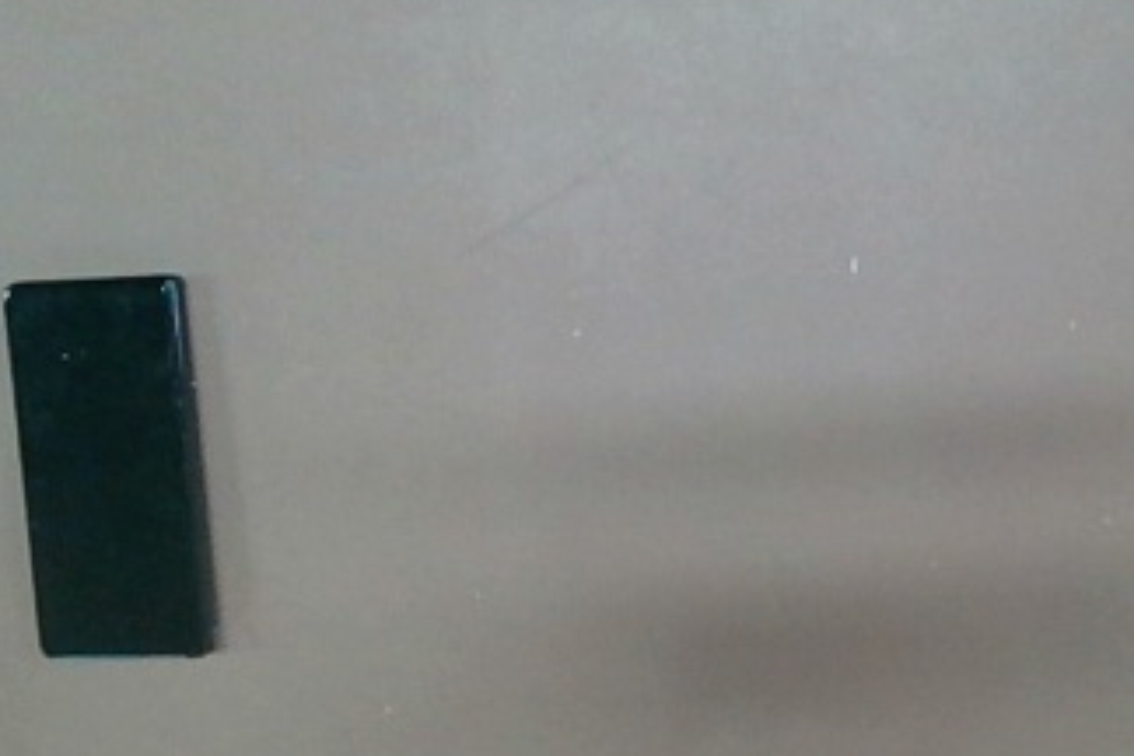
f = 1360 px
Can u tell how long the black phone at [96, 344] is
Looks like 15.4 cm.
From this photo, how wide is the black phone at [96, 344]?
7.7 cm or so.
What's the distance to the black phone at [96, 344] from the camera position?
54.6 cm, roughly.
